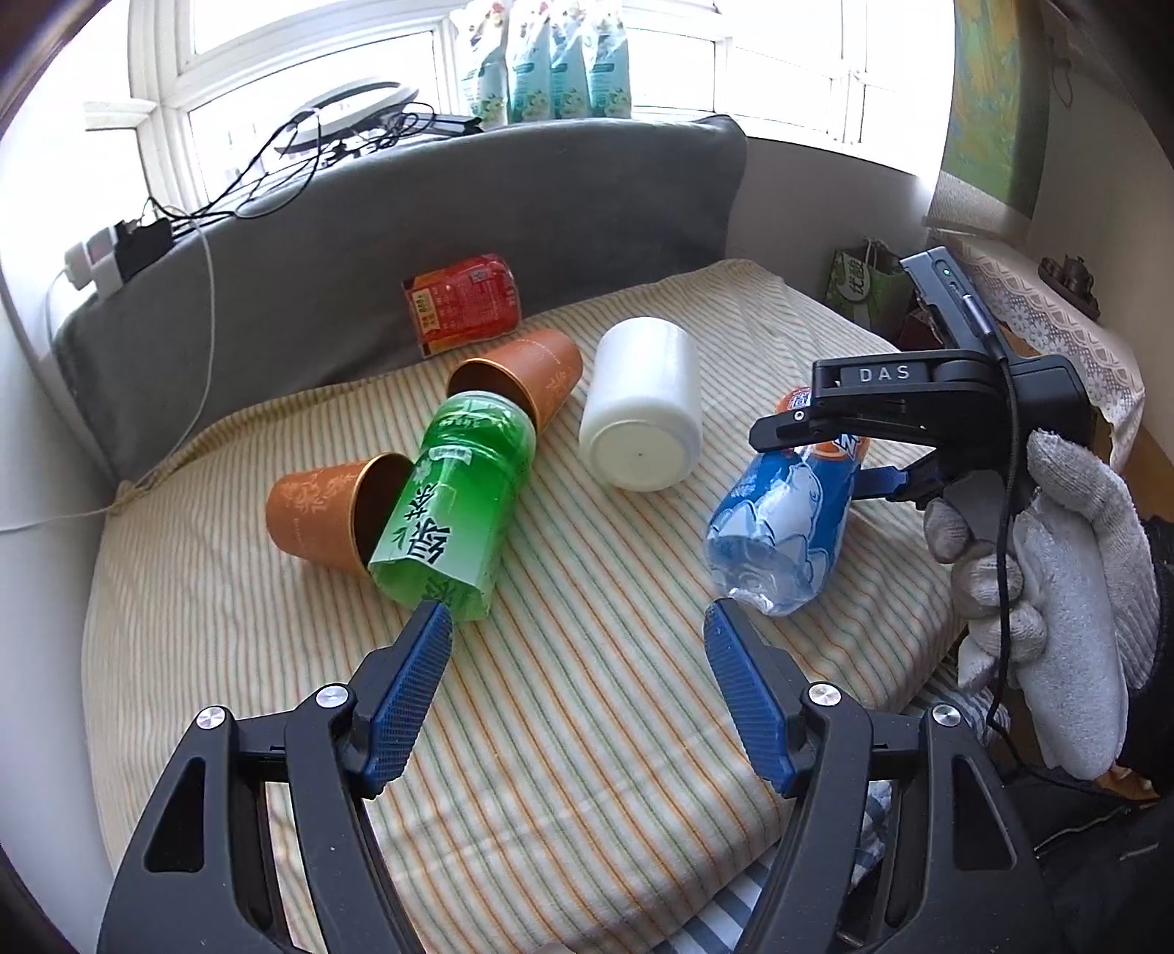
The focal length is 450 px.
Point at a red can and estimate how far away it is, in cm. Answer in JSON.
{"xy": [467, 303], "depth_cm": 36.6}
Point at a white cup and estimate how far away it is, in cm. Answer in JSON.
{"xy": [642, 415], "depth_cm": 23.3}
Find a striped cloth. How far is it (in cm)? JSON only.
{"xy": [580, 796], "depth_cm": 16.5}
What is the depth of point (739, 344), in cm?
38.9
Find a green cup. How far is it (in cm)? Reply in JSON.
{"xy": [446, 528], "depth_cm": 19.7}
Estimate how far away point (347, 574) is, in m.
0.248
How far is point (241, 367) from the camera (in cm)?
33.9
